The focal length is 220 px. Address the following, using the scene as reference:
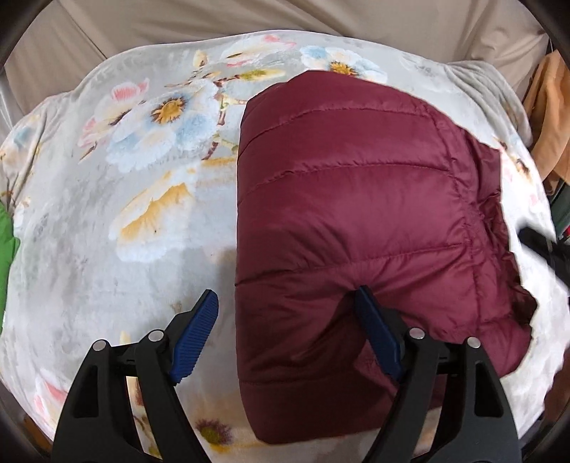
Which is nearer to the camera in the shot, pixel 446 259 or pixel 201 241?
pixel 446 259

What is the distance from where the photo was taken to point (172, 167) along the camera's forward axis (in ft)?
0.82

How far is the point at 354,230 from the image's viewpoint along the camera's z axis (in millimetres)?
117

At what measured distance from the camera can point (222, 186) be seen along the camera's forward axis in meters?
0.23

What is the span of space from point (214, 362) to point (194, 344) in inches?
4.35

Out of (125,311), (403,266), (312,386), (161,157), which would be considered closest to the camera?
(312,386)

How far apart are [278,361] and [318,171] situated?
0.361ft

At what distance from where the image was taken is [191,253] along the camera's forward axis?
0.20 metres

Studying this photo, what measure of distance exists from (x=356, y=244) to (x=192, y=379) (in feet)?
0.57

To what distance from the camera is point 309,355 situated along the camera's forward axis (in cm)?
10.4

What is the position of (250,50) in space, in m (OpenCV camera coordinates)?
(-0.073, -0.378, 0.332)

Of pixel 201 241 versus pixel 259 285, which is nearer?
pixel 259 285

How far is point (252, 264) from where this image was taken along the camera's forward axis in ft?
0.42

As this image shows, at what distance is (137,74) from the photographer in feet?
1.06

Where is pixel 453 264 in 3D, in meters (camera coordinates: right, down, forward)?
(0.114, 0.021, 0.117)

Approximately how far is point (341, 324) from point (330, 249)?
0.04 metres

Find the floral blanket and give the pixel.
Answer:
[107,214]

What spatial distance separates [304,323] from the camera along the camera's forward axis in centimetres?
10.8
